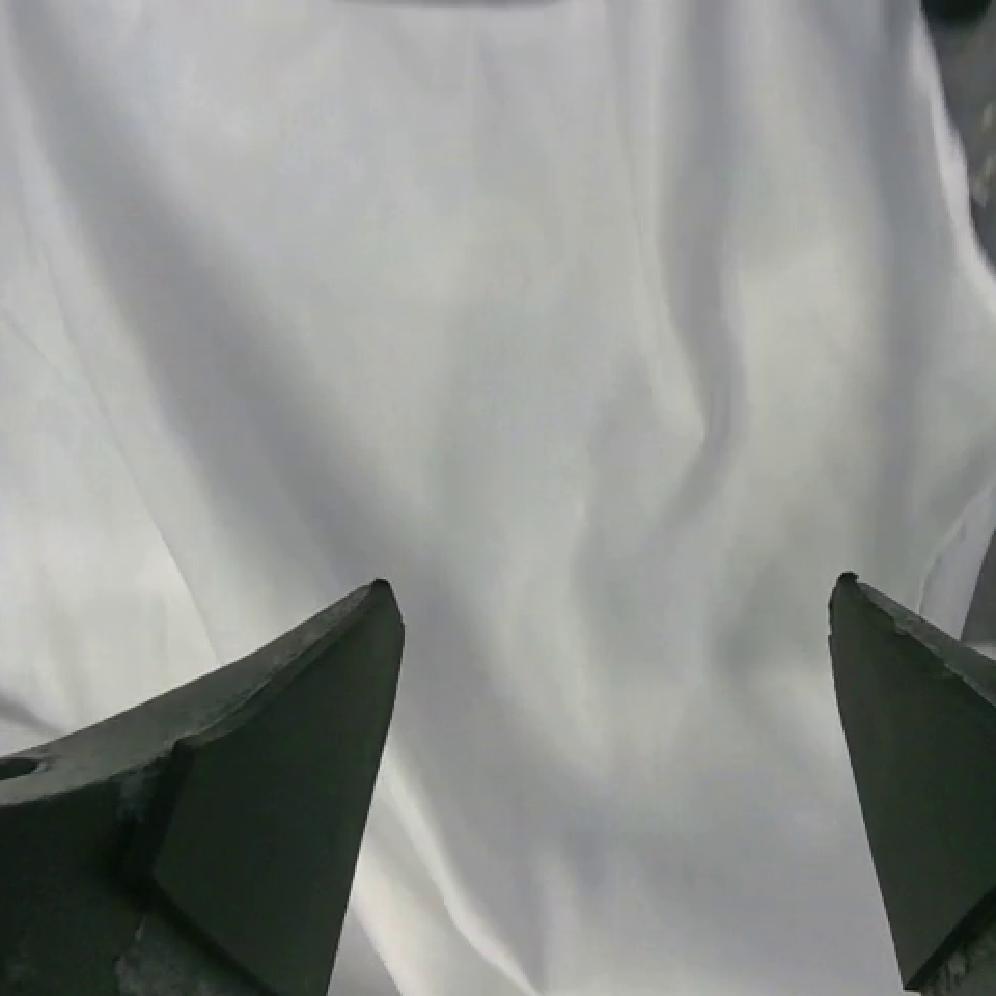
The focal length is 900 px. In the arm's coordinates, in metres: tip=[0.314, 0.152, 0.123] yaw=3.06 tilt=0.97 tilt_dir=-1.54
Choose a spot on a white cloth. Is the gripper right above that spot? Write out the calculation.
White cloth: at (281, 299)
Where the gripper would land: (683, 585)
Error right in the picture: about -0.128 m
Error up in the picture: about 0.091 m
Picture right, in the arm's axes = (cos(yaw), sin(yaw)) = (cos(3.06), sin(3.06)) = (-0.997, 0.082)
Picture up, in the arm's axes = (-sin(yaw), cos(yaw)) = (-0.082, -0.997)
Move = error right * picture right + error up * picture up = -0.128 * (-0.997, 0.082) + 0.091 * (-0.082, -0.997) = (0.120, -0.101) m
Goal = tip + move = (0.314, 0.152) + (0.120, -0.101) = (0.434, 0.051) m
Length of the move = sqrt(0.120^2 + (-0.101)^2) = 0.157 m
Lined up (within 0.02 m)? 0.157 >= 0.02, so no
